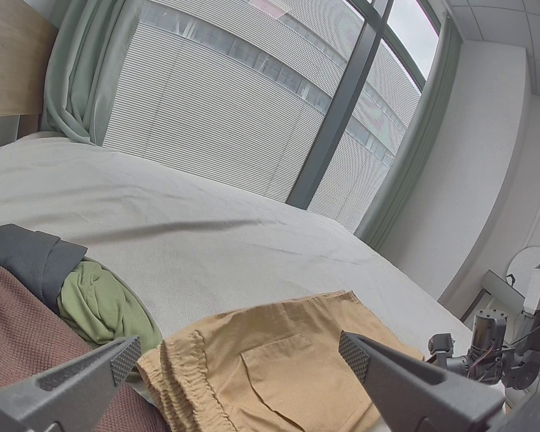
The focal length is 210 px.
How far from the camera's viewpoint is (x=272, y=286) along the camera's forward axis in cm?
40.4

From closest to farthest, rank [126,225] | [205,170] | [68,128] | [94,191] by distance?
[126,225]
[94,191]
[68,128]
[205,170]

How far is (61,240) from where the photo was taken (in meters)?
0.181

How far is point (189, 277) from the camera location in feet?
1.017

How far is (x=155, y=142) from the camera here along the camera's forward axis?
0.971 meters

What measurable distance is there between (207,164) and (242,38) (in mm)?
737

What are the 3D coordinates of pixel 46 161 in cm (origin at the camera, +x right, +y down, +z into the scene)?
(-60.2, -16.6, 38.4)

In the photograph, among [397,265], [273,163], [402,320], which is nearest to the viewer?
[402,320]

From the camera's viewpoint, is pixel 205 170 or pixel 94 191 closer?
pixel 94 191

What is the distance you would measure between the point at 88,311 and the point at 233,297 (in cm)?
21.7

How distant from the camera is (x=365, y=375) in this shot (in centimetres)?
6.9

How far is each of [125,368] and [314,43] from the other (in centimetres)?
166.0

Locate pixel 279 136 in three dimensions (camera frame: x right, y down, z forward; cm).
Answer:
(7.0, -51.0, 134.0)

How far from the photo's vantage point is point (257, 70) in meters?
1.084

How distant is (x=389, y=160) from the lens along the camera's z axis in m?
1.833

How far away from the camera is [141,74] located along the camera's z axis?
800 mm

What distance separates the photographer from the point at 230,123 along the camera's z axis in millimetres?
1140

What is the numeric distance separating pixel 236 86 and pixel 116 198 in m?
0.957

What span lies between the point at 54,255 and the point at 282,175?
4.605ft

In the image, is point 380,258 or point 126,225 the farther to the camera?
point 380,258

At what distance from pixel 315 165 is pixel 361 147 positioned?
0.468 meters

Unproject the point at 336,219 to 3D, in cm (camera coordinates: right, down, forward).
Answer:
(56.4, 2.9, 180.0)

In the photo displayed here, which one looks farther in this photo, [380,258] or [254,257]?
[380,258]
